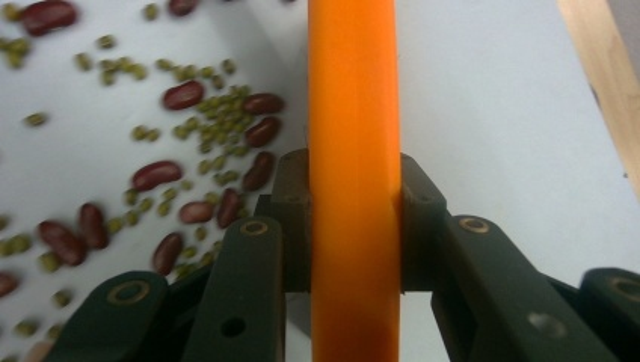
How far away from the viewer does the point at 340,278 sit? -> Relative to the camera, the point at 340,278 sits at a depth of 7 cm.
Looking at this photo, is the point at 178,136 or the handle at 355,91 farther from where the picture was taken? -> For the point at 178,136 versus the handle at 355,91, the deeper object is the point at 178,136.
Which of these two is further from the camera: the point at 580,67, the point at 372,195? -> Out of the point at 580,67 and the point at 372,195, the one further from the camera is the point at 580,67.
The point at 67,23 is less than 6 cm from camera, true? Reply YES or NO. -> NO
